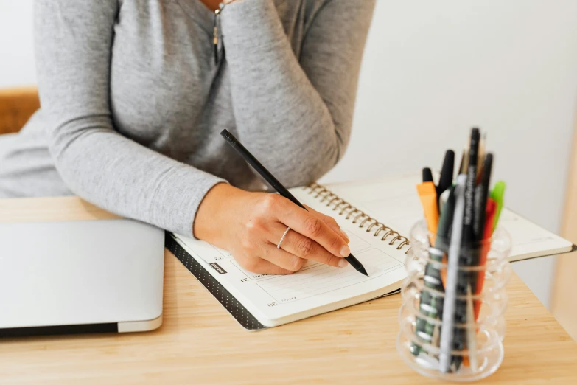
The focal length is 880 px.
The spiral notebook at <331, 285> lies at roughly 70.5 cm from the camera.
For the pen holder at <467, 307> versus the black pen at <278, 186>, closer to the camera is the pen holder.
Comparing the green marker at <497, 200> with the spot at pixel <73, 41>, the object at greater depth is the spot at pixel <73, 41>.
